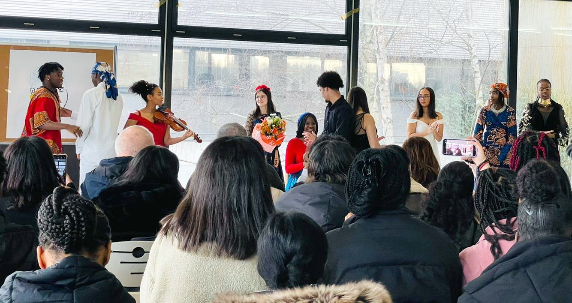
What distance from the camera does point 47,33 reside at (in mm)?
6695

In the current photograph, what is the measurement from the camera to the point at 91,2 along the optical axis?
6.82 meters

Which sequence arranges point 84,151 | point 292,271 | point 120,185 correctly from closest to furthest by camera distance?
point 292,271
point 120,185
point 84,151

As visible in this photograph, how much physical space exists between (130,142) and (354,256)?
2110 millimetres

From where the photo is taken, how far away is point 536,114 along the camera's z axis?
7.55m

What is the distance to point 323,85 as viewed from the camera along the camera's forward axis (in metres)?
5.74

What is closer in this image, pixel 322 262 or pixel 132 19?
pixel 322 262

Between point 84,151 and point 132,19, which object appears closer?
point 84,151

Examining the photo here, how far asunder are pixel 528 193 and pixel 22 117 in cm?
589

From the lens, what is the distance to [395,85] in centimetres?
774

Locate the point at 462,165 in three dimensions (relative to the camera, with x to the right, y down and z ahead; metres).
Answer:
(0.80, 0.06, 2.72)

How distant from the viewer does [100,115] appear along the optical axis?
18.9 feet

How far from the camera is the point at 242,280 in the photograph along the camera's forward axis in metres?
1.80

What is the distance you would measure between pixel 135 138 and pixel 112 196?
2.79 ft

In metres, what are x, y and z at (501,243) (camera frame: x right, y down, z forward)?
(0.76, 0.33, 2.12)

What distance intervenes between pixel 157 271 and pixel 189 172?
546 cm

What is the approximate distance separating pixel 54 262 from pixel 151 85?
15.3 feet

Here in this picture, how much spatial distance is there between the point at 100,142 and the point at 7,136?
4.50 ft

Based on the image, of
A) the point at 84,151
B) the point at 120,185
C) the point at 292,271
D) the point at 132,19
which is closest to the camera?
the point at 292,271

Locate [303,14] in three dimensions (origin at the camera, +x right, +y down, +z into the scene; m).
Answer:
(0.22, -1.70, 7.46)

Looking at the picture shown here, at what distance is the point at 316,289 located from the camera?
3.94ft

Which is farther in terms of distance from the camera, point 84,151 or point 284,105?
point 284,105

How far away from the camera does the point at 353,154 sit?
126 inches
